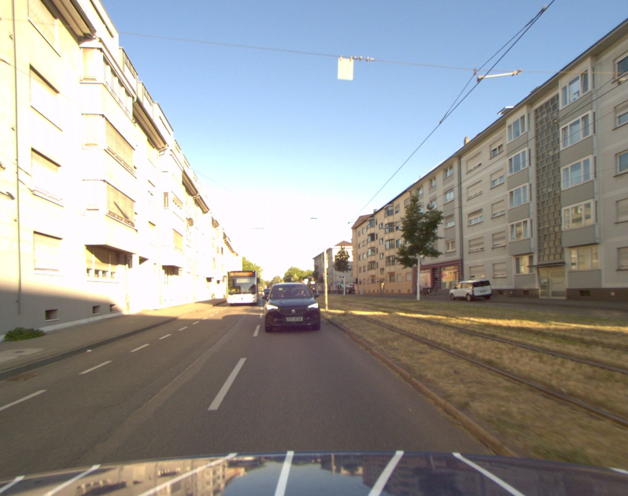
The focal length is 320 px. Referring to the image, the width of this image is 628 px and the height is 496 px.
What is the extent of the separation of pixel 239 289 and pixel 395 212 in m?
35.5

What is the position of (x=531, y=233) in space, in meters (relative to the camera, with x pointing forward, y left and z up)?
(26.62, -16.61, 0.94)

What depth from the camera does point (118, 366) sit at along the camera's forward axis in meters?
6.57

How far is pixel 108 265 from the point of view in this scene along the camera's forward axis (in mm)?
14922

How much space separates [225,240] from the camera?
207 ft

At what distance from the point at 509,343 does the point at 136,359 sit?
861cm

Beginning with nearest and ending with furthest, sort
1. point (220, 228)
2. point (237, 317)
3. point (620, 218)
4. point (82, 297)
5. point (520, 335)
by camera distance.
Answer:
point (520, 335), point (82, 297), point (237, 317), point (620, 218), point (220, 228)

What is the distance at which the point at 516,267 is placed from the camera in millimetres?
28368

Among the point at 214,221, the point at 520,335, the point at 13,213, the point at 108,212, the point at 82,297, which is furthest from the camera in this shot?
the point at 214,221

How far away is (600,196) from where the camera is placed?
21.8 metres

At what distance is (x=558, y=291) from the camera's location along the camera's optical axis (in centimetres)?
2427

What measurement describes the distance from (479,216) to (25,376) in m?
36.1

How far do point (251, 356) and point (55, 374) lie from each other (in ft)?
13.5

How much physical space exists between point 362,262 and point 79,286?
64.8m

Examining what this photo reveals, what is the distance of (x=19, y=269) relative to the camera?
913 centimetres

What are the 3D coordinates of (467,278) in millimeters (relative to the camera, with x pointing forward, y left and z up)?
(35408, -16022, -3495)

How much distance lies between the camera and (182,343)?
9.27 metres

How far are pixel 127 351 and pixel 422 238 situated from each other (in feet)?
70.9

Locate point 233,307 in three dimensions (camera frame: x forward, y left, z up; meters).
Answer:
(25.14, 6.52, -4.83)

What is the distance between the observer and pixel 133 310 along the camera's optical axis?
56.3ft

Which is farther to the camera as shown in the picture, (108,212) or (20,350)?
(108,212)

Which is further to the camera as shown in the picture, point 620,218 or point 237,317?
point 620,218

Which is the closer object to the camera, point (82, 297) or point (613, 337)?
point (613, 337)
